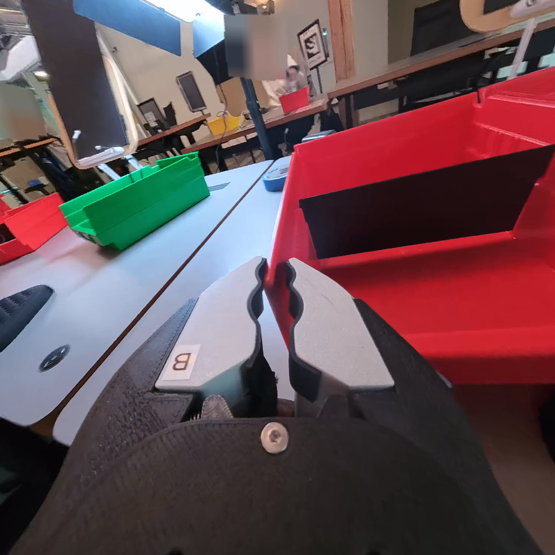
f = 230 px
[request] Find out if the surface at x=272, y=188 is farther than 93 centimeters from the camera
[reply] no
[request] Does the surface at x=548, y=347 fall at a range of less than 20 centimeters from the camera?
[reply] yes
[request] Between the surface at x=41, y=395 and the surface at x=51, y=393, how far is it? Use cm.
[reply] 1.2
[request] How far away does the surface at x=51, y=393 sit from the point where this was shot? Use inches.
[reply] 9.3
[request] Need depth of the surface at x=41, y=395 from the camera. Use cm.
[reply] 23.7
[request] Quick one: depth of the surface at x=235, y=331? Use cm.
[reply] 8.5
